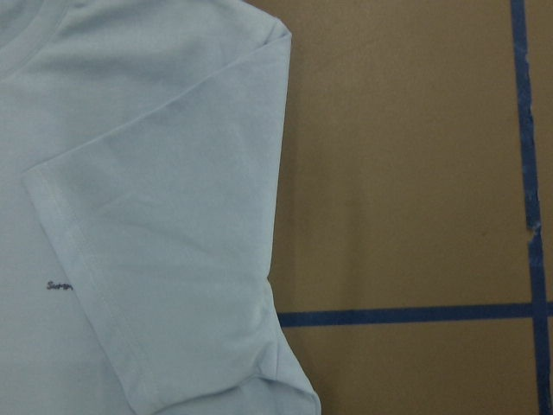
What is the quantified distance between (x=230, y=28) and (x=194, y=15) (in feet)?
0.086

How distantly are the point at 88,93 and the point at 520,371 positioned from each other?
0.340 m

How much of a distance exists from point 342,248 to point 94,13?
0.765ft

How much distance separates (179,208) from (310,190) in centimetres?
8.7

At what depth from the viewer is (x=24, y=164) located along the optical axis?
10.43 inches

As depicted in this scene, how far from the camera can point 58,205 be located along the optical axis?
0.262m

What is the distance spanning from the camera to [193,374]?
0.828ft

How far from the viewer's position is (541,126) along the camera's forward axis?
270 mm

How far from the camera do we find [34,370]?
254 mm

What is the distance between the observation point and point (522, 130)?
27.0 cm

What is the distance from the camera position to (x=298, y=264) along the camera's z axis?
0.263 m

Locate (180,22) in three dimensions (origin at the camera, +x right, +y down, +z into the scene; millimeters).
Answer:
(-67, -126, 274)

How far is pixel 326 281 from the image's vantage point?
26.2 cm

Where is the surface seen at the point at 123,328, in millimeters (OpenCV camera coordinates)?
(-98, 78, 254)

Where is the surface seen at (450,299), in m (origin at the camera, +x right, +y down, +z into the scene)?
(0.113, 0.061, 0.262)

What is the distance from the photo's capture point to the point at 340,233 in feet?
0.867

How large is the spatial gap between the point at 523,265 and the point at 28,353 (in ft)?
1.070

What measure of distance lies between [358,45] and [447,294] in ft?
0.582
